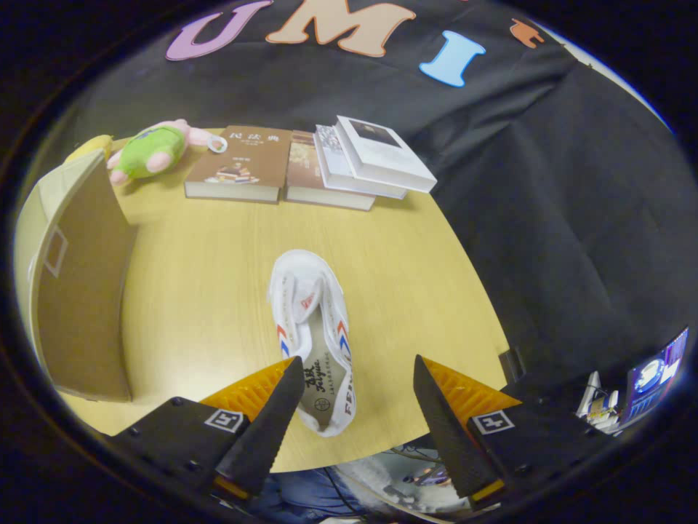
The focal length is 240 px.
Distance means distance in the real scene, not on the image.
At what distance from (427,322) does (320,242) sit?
0.227 metres

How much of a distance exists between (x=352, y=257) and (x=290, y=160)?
0.846ft

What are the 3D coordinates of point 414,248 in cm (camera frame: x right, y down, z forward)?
(12.8, -3.1, 45.3)

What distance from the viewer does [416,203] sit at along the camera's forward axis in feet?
1.785

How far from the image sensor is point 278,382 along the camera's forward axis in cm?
10.6

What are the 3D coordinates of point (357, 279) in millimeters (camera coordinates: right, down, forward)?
(12, 30, 362)

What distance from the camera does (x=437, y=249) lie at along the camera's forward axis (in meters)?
0.475

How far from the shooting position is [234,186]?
0.340 metres

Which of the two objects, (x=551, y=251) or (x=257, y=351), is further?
(x=551, y=251)

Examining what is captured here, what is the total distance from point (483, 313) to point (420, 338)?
0.178 metres

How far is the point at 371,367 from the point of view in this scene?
0.279 metres

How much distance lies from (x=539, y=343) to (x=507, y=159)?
2.857 feet

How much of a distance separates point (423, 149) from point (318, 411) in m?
0.974

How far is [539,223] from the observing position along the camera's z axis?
666 mm

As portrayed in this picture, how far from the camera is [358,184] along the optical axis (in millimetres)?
412

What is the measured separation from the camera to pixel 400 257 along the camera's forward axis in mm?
424

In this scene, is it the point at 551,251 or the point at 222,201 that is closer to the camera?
the point at 222,201

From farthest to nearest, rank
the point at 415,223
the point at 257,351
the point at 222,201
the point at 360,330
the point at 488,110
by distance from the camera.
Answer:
the point at 488,110 → the point at 415,223 → the point at 222,201 → the point at 360,330 → the point at 257,351

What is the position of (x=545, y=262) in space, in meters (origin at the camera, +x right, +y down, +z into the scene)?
(0.710, -0.008, 0.651)

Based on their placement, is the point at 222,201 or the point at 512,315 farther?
the point at 512,315

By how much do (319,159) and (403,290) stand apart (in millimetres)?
345

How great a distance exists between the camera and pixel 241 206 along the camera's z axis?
1.193ft

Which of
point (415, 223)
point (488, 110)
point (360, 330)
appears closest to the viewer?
point (360, 330)
